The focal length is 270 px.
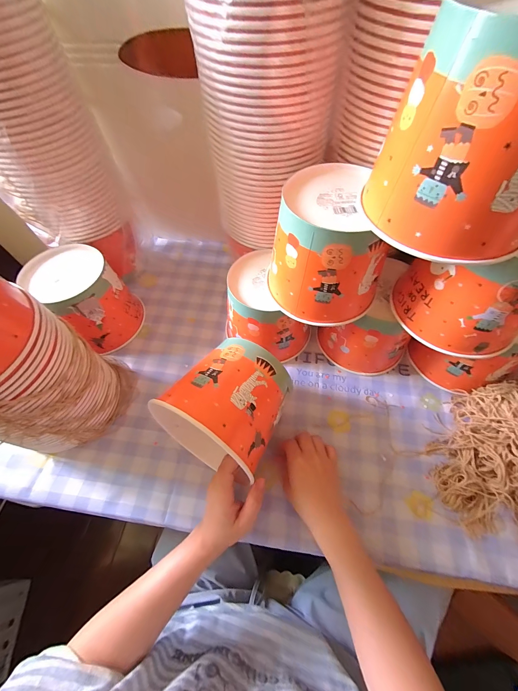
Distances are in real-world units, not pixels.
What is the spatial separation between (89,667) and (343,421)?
40.5 cm

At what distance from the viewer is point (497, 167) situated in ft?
0.603

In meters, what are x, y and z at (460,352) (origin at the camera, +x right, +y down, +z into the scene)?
(0.252, 0.009, 0.341)

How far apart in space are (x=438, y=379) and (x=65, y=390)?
0.565 meters

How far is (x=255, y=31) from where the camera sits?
0.823 ft

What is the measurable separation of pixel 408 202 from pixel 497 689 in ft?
2.717

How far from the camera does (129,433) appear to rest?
0.440m

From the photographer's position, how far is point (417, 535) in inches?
14.36

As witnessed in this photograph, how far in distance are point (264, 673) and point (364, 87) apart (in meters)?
0.685

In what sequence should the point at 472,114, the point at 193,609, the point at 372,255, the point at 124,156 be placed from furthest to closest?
the point at 124,156 > the point at 193,609 > the point at 372,255 > the point at 472,114

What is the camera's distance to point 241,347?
1.203 feet

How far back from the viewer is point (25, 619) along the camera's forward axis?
0.884 meters

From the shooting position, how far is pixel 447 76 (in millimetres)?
176

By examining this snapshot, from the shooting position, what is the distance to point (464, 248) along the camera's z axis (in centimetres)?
23.0

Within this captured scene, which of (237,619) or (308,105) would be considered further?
(237,619)

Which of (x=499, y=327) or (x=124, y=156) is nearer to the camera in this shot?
(x=499, y=327)

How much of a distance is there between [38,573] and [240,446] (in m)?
1.206

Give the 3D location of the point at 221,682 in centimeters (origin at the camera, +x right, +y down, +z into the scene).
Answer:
(-4.1, 36.8, 29.8)

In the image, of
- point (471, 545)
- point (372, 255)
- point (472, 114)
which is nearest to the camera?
point (472, 114)

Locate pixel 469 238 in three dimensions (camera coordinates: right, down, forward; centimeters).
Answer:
(17.1, -8.7, 22.2)

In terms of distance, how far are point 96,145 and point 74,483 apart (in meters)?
0.513

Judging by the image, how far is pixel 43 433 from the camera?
355 mm
